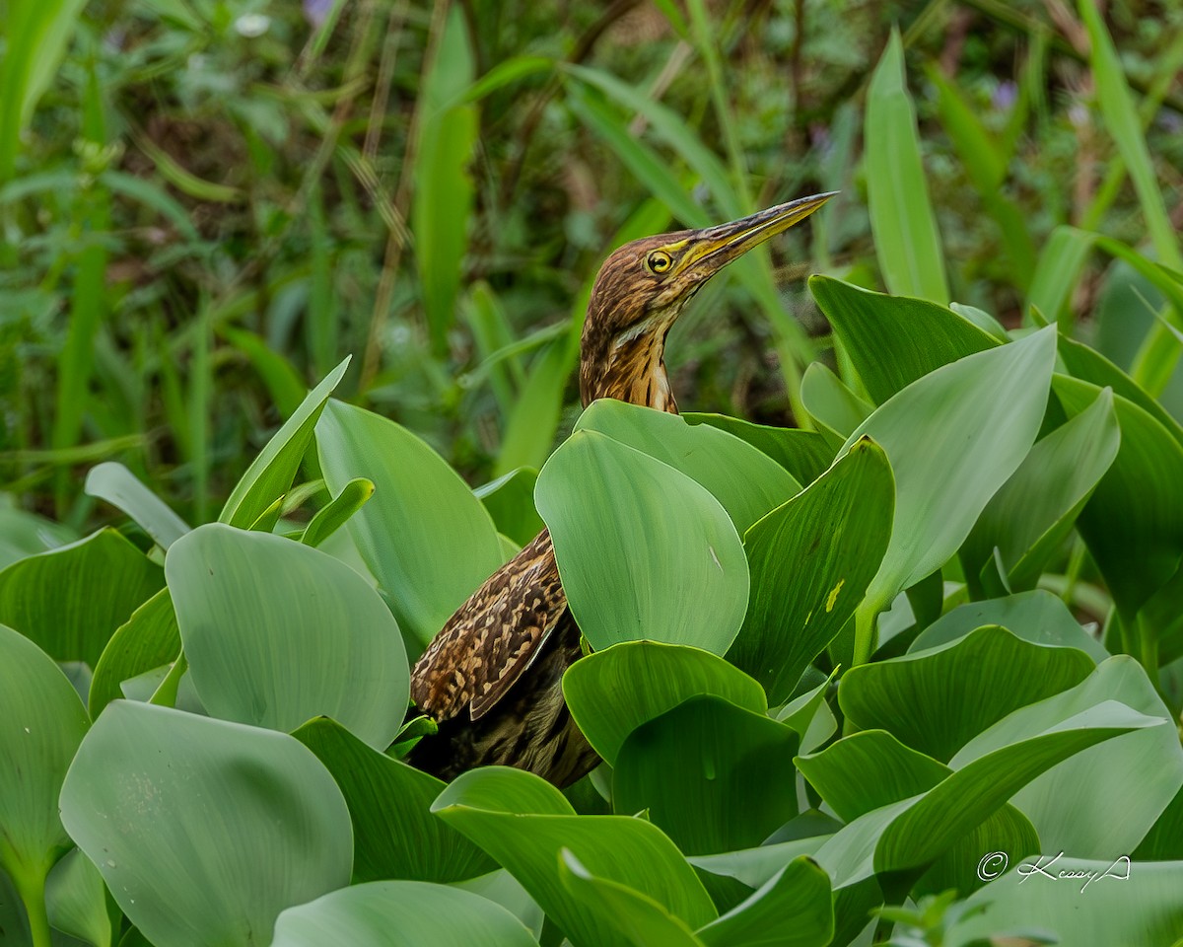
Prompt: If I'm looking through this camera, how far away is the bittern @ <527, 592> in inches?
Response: 26.5

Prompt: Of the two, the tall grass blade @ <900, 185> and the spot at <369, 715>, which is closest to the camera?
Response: spot at <369, 715>

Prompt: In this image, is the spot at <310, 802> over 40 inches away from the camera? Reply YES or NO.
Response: NO

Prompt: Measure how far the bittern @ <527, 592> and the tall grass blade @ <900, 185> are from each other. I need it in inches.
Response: 10.5

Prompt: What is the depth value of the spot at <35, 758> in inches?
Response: 22.7

